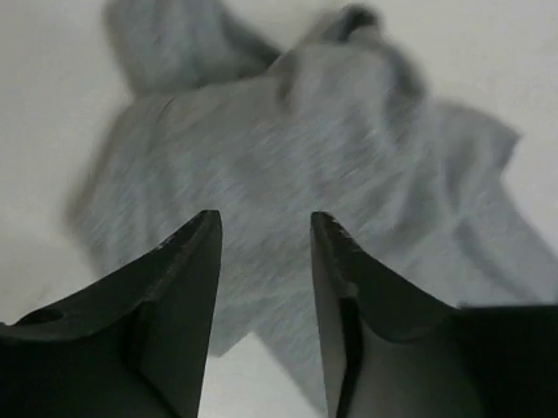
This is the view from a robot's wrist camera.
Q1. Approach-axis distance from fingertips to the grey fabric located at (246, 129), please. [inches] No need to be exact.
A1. 4 inches.

